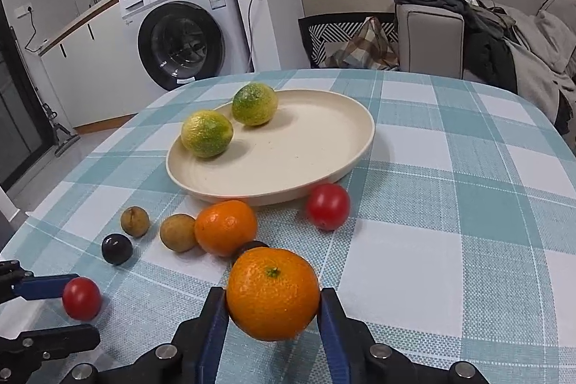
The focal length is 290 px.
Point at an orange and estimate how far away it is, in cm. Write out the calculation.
Location: (272, 287)
Edge pixels: (226, 294), (319, 294)
Span in pixels = 319 - 226 = 93 px
Real span ≈ 3.5 cm
Distance from the camera = focal length * real span / span in pixels = 290 * 3.5 / 93 = 10.9 cm
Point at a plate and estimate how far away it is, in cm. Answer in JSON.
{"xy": [317, 135], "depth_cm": 25.9}
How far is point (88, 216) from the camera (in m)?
0.25
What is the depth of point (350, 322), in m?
0.09
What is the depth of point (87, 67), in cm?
122.0
